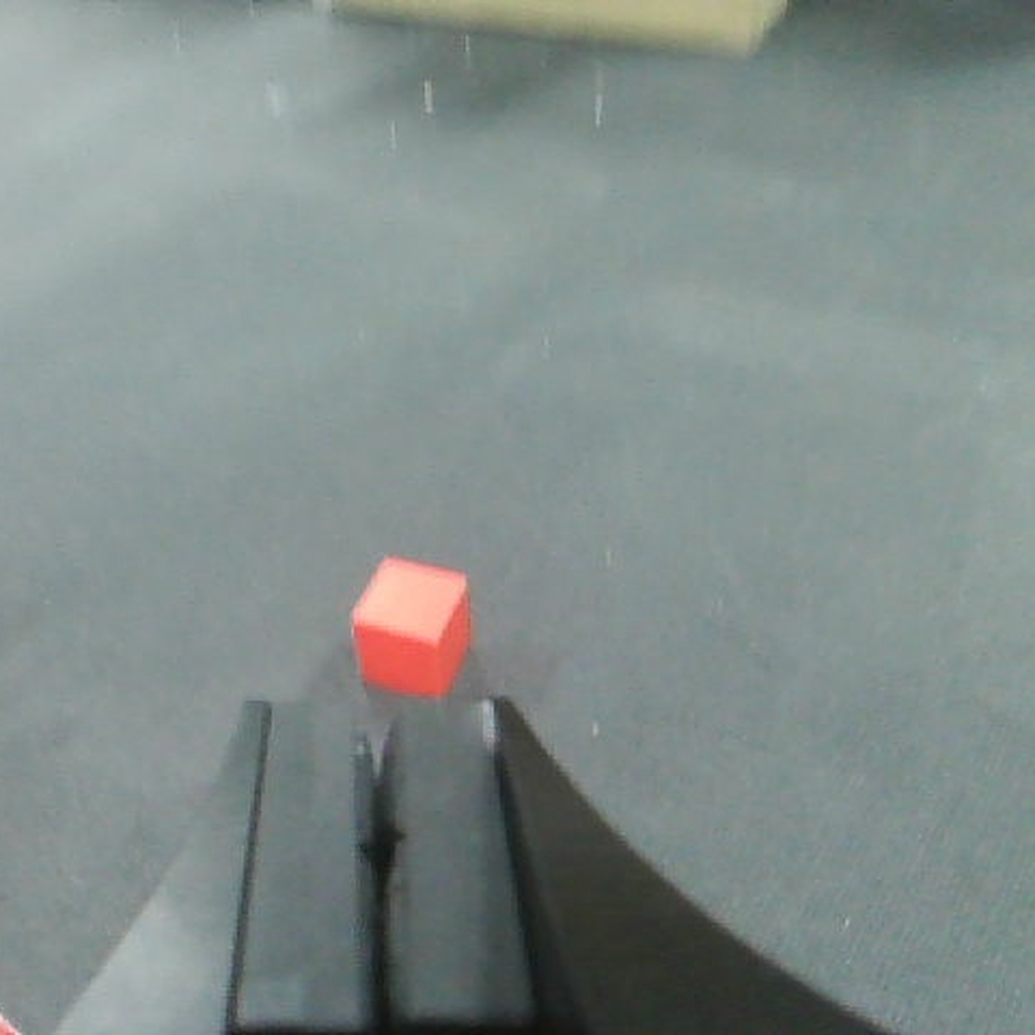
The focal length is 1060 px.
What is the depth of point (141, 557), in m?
0.487
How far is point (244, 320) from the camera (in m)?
0.647
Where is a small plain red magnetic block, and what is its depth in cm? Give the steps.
Location: (412, 615)
Edge pixels: (396, 691), (425, 565)
Size in the image = √((425 − 396)² + (691 − 565)²) = 129 px
True size ≈ 5.0 cm
Distance from the camera = focal length × true size / size in the image = 1060 × 5.0 / 129 = 41.1 cm
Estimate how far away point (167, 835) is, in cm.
37.2
